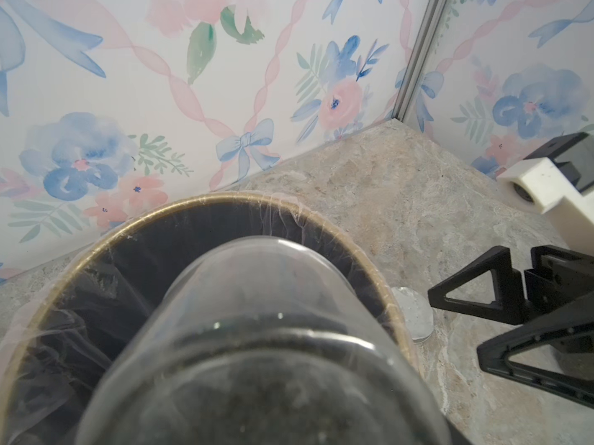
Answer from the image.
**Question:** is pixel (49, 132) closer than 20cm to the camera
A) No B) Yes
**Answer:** A

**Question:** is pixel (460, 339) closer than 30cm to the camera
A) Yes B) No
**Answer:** B

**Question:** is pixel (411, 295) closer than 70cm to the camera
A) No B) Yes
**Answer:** B

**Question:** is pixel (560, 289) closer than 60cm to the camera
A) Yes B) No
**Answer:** A

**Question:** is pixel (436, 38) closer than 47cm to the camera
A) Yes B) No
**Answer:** B

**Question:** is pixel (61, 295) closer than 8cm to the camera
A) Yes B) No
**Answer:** B

